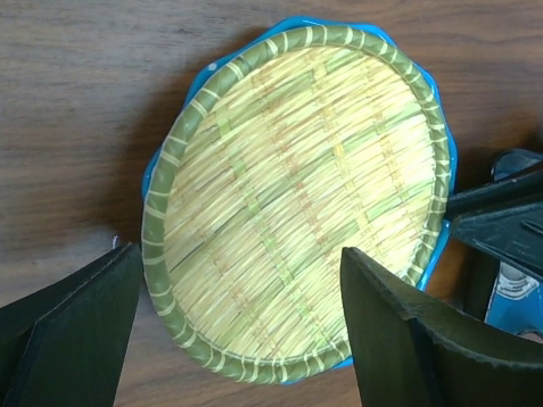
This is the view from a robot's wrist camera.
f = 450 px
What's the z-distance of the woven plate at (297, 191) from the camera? That's 21.7 cm.
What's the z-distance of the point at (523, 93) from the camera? That's 33.6 cm.
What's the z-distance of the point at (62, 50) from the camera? That's 18.4 cm.
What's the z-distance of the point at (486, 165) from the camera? That's 28.2 cm.
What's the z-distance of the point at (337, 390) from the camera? That's 30.5 cm.
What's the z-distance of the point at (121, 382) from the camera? That's 22.9 cm.
